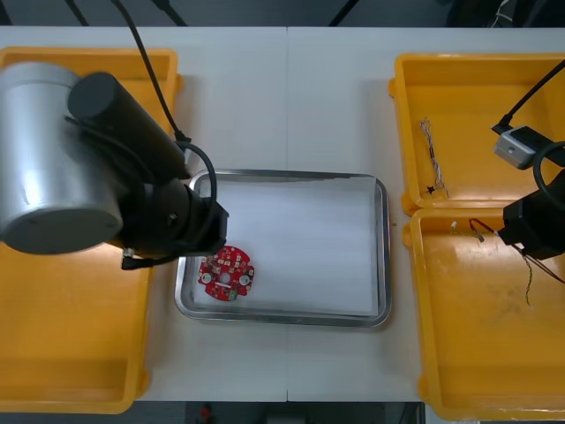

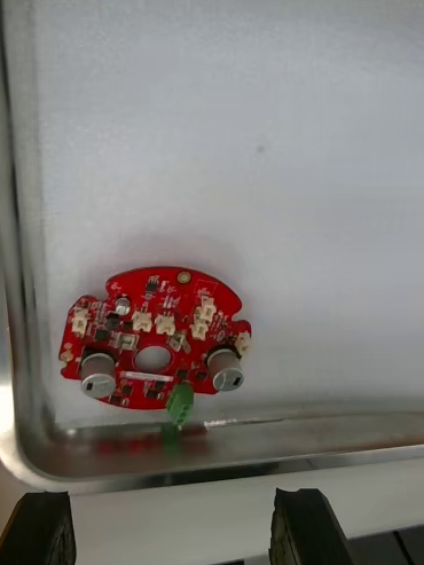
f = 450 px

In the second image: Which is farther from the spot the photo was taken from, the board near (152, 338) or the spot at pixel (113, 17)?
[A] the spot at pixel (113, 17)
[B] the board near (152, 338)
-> B
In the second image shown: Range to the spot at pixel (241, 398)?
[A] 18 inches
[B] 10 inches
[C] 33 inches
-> B
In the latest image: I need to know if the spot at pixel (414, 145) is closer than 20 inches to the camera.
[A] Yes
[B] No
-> A
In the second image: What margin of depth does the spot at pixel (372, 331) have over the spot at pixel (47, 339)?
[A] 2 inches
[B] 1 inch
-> A
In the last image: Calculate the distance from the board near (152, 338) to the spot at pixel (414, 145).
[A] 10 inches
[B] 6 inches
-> B
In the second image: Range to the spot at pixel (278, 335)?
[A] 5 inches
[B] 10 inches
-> B
